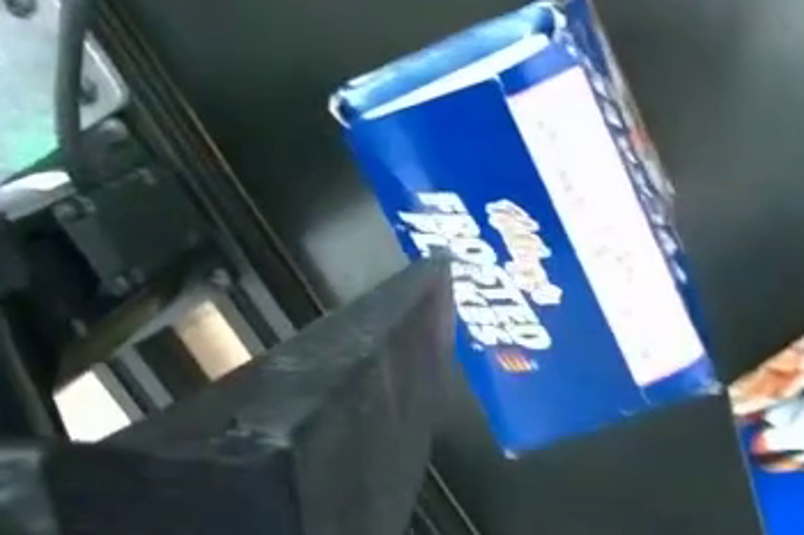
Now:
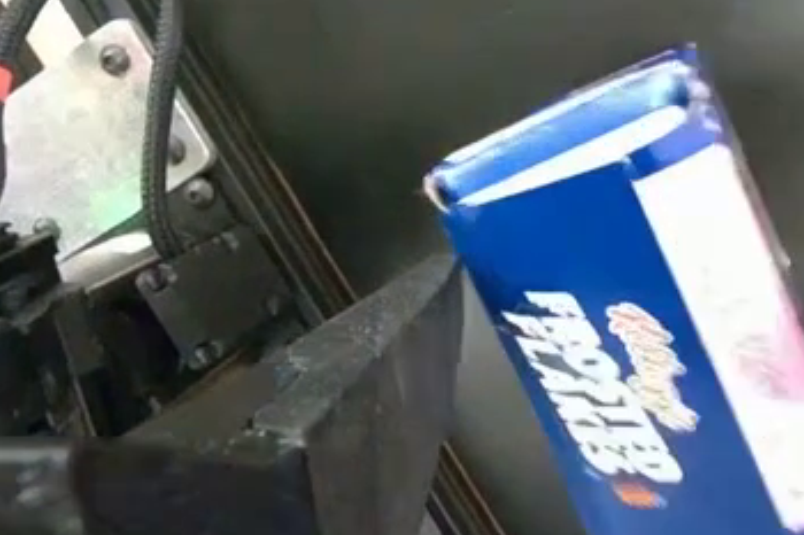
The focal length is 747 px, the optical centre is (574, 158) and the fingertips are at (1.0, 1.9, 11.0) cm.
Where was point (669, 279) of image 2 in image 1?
[537, 178]
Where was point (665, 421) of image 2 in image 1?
[536, 298]
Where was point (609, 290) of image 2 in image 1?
[487, 189]
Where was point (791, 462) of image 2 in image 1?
[641, 329]
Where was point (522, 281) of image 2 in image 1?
[414, 184]
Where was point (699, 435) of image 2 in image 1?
[563, 307]
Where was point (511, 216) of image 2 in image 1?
[402, 128]
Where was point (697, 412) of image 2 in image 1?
[560, 288]
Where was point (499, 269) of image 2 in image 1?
[394, 174]
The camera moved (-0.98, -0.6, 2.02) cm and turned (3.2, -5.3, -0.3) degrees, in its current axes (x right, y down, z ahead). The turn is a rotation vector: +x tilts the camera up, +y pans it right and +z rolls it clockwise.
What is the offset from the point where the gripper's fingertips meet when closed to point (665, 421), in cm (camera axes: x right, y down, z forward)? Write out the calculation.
Same point in image 1: (536, 298)
Lens distortion: small
Corrected for the turn = (536, 298) rotated by (-3.2, 5.3, 0.3) degrees = (604, 342)
Disparity in y = 342 - 421 = -79 px
Pixels from centre = 342 - 158 = 184 px
Depth = (focal length × move down - pixels from centre × move ahead) / disparity = (747 × (-0.6) - 184 × 2.02) / (-79) = (-448.2 - 371.68) / (-79) = -819.88 / (-79) = 10.4 cm
Right of the camera = (x - centre x) × depth / focal length = (665 - 574) × 10.4 / 747 = 1.3 cm
Down from the camera = (y - centre y) × depth / focal length = (421 - 158) × 10.4 / 747 = 3.7 cm
Offset = (right, down, depth) - fingertips = (1.3, 3.7, 10.4) - (1.0, 1.9, 11.0) = (0.3, 1.8, -0.6) cm
If I closed now, would that point be between the fingertips? maybe
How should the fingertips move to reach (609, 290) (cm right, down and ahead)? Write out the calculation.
Same point in image 1: (487, 189)
Lens distortion: small
Corrected for the turn = (487, 189) rotated by (-3.2, 5.3, 0.3) degrees = (556, 230)
Disparity in y = 230 - 290 = -60 px
Pixels from centre = 230 - 158 = 72 px
Depth = (focal length × move down - pixels from centre × move ahead) / disparity = (747 × (-0.6) - 72 × 2.02) / (-60) = (-448.2 - 145.44) / (-60) = -593.64 / (-60) = 9.9 cm
Right of the camera = (x - centre x) × depth / focal length = (609 - 574) × 9.9 / 747 = 0.5 cm
Down from the camera = (y - centre y) × depth / focal length = (290 - 158) × 9.9 / 747 = 1.7 cm
Offset = (right, down, depth) - fingertips = (0.5, 1.7, 9.9) - (1.0, 1.9, 11.0) = (-0.5, -0.2, -1.1) cm
If I closed now, would that point be between the fingertips? yes
